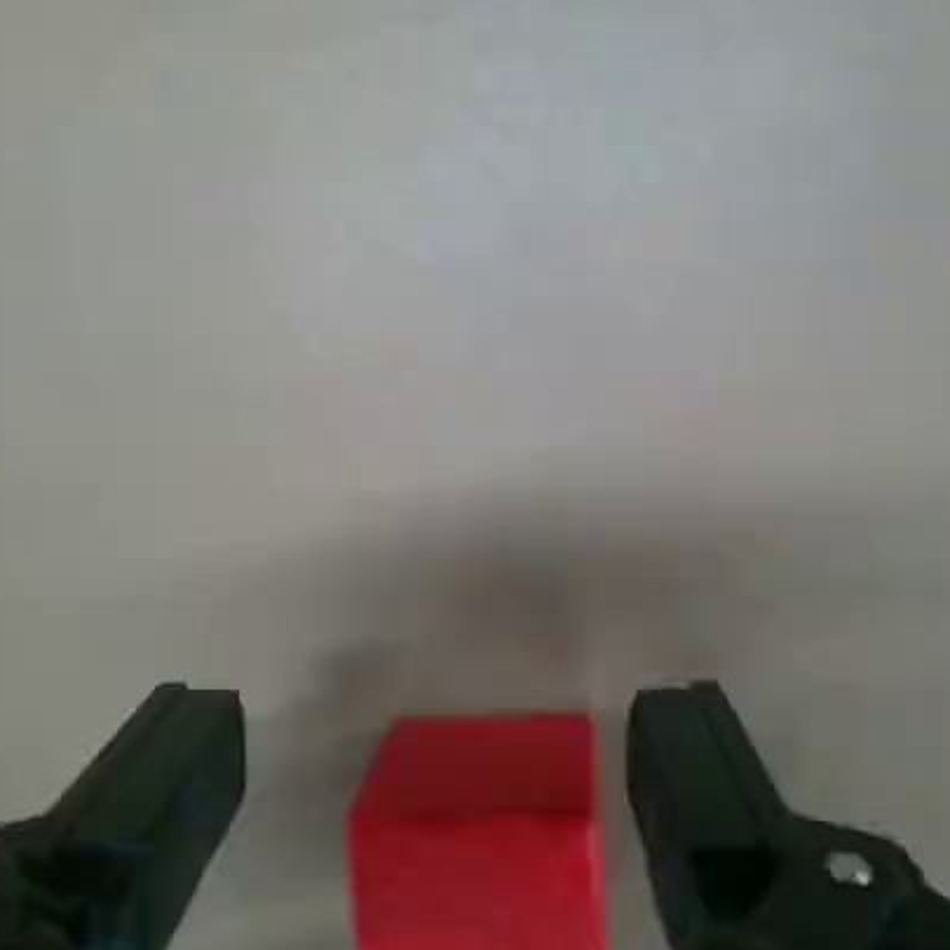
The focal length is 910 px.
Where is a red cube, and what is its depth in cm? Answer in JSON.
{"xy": [475, 833], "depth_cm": 17.2}
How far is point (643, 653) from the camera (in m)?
0.22
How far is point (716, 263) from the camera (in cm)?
20.9
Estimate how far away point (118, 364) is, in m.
0.22
